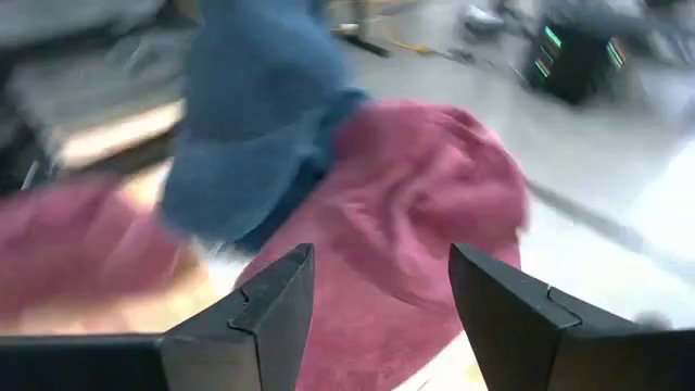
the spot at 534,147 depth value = 2.092 m
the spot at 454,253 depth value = 0.103 m
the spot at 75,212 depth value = 0.453 m
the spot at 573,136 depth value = 2.179 m
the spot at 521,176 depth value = 0.232 m
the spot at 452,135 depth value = 0.246 m
